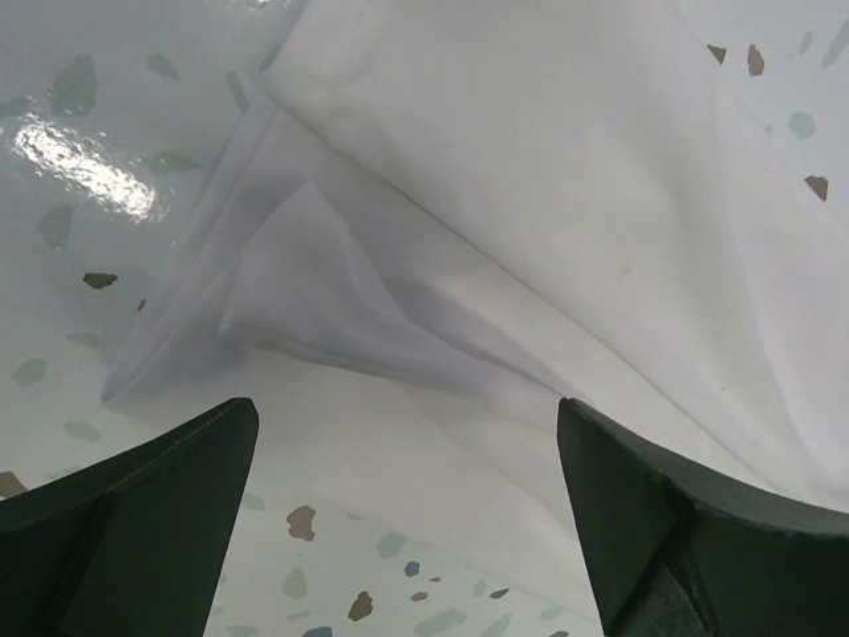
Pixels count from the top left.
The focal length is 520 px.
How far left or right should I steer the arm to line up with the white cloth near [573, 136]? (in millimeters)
right 56 millimetres
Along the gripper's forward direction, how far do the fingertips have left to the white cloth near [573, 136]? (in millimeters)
approximately 82 millimetres
